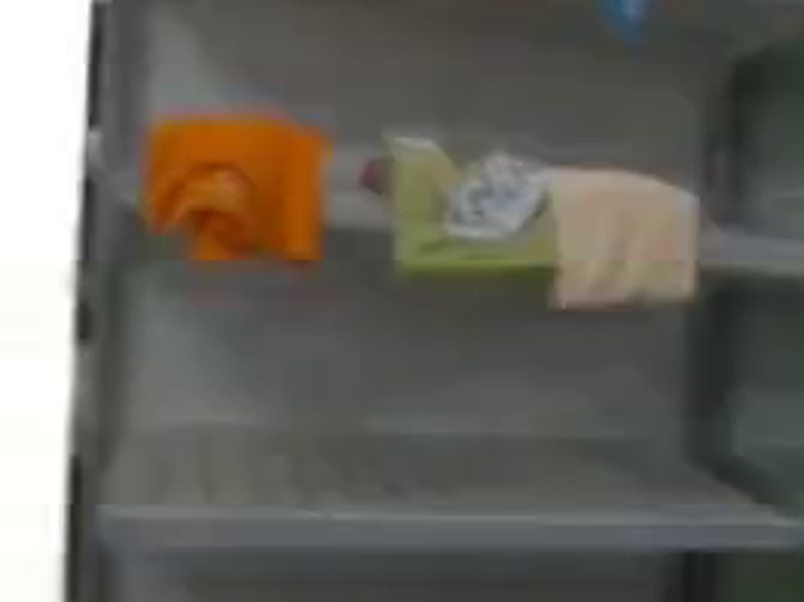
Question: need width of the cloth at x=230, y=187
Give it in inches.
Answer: 7.0 inches

